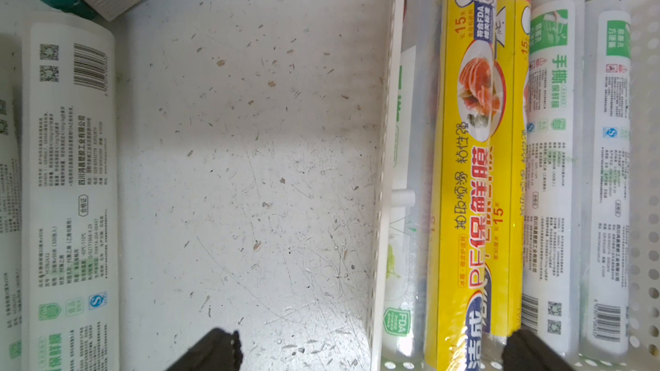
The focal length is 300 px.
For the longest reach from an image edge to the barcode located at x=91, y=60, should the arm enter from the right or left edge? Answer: Right
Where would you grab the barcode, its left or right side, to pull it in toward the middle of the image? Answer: Right
